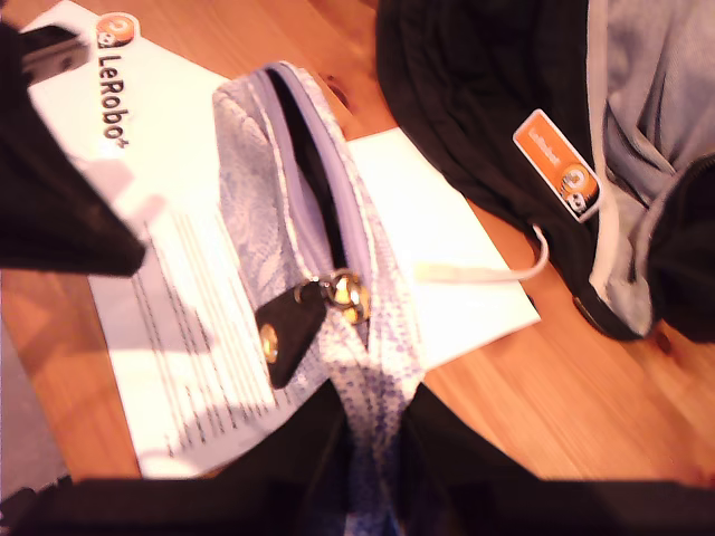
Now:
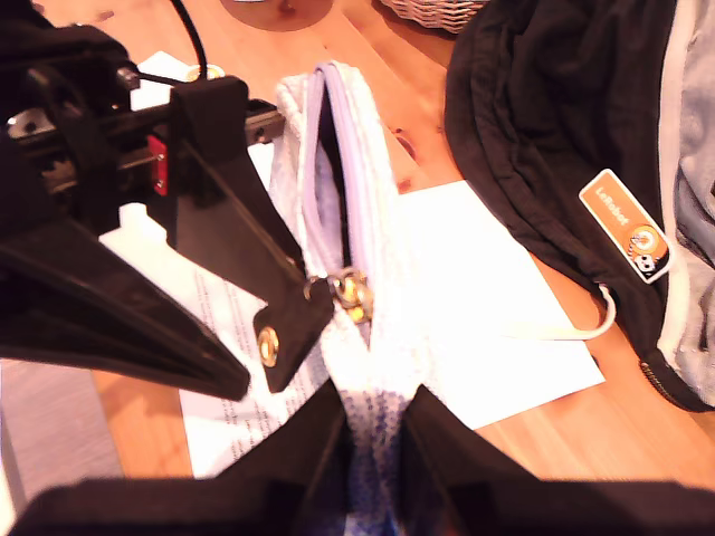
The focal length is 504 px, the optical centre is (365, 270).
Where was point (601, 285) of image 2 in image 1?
[534, 225]
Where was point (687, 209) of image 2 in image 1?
[615, 146]
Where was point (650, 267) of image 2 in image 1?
[581, 205]
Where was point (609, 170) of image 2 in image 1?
[540, 110]
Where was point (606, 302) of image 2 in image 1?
[539, 241]
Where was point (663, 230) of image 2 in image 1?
[592, 168]
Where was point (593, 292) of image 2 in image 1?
[527, 232]
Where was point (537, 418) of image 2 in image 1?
[478, 359]
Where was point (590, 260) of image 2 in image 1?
[523, 202]
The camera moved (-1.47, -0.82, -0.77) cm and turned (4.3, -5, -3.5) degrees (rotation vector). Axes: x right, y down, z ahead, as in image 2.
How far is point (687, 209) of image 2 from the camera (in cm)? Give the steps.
In image 1: (615, 146)
Lens distortion: small
Without the rotation = (615, 146) rotated by (-4.3, 5, 3.5) degrees = (675, 198)
Parallax in x = 675 − 687 = -12 px
Pixels from centre = 675 − 365 = 310 px
Depth = (focal length × move right − pixels from centre × move ahead) / parallax = (504 × (-1.47) − 310 × (-0.77)) / (-12) = (-740.88 − (-238.7)) / (-12) = -502.18 / (-12) = 41.8 cm
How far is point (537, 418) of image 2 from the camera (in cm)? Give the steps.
In image 1: (478, 359)
Lens distortion: small
Without the rotation = (478, 359) rotated by (-4.3, 5, 3.5) degrees = (520, 410)
Parallax in x = 520 − 537 = -17 px
Pixels from centre = 520 − 365 = 155 px
Depth = (focal length × move right − pixels from centre × move ahead) / parallax = (504 × (-1.47) − 155 × (-0.77)) / (-17) = (-740.88 − (-119.35)) / (-17) = -621.53 / (-17) = 36.6 cm
